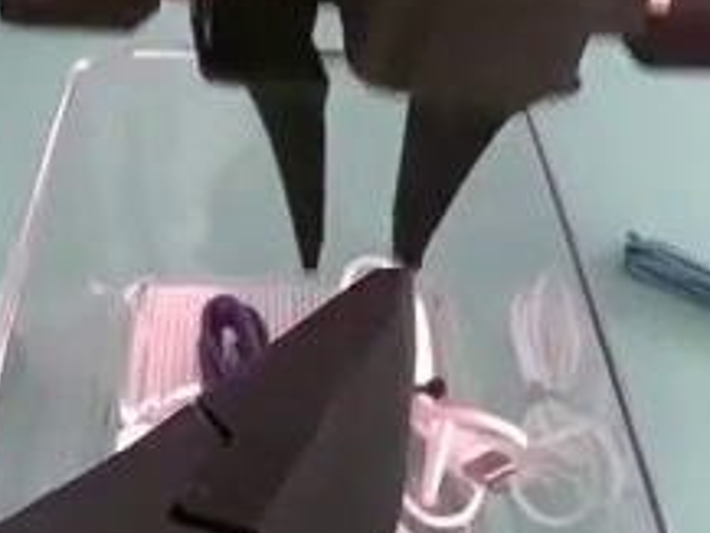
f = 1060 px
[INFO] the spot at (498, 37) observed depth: 20.1 centimetres
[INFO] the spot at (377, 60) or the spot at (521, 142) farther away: the spot at (521, 142)
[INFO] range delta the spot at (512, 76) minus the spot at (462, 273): -22.0 centimetres
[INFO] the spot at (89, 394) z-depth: 38.5 centimetres
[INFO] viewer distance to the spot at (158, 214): 41.8 centimetres
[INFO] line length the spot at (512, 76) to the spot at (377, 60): 2.8 centimetres
